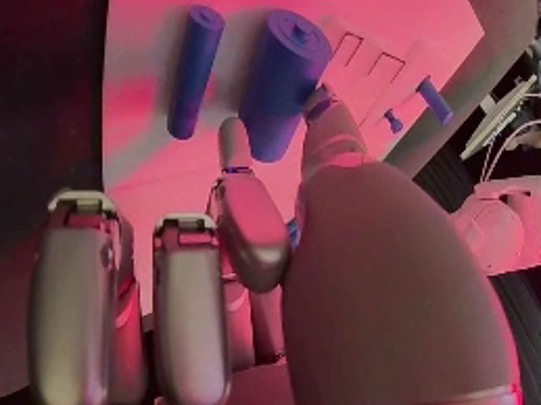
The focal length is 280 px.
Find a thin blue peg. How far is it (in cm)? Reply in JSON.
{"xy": [193, 72], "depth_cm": 10.1}
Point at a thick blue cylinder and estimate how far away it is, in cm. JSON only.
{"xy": [278, 82], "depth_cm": 11.8}
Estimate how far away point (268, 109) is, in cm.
12.9
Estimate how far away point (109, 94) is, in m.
0.097
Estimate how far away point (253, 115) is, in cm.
13.5
